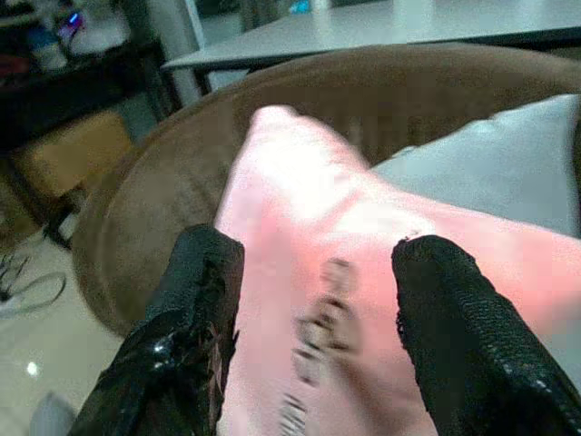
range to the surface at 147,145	618 mm
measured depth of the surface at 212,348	66 mm
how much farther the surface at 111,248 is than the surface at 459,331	493 mm
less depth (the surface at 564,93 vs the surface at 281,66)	the surface at 564,93
